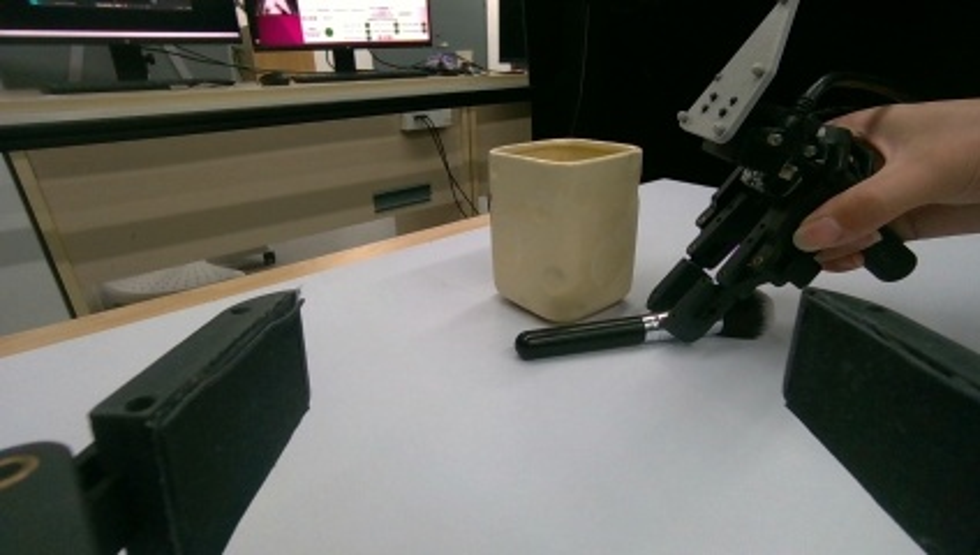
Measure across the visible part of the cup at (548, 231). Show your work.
Real size ≈ 9.5 cm
Edge pixels: (493, 231), (634, 231)
Size in the image = 634 − 493 = 141 px
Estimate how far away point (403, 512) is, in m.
0.200
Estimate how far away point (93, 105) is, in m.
1.072
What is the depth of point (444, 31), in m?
2.824
